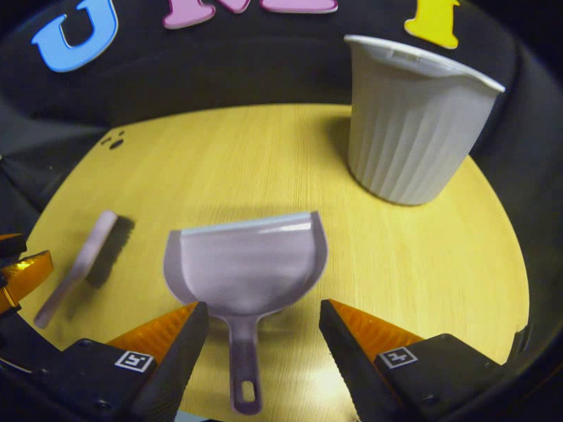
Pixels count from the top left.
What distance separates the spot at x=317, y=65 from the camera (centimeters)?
Approx. 36.9 centimeters.
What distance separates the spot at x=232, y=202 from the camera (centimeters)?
Approx. 33.6 centimeters.
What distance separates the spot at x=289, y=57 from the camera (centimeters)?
Approx. 35.1 centimeters.
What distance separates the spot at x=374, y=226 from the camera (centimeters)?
Approx. 29.5 centimeters.
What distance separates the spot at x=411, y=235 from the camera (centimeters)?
Approx. 27.9 centimeters.
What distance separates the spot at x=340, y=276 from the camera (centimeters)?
Approx. 25.6 centimeters.
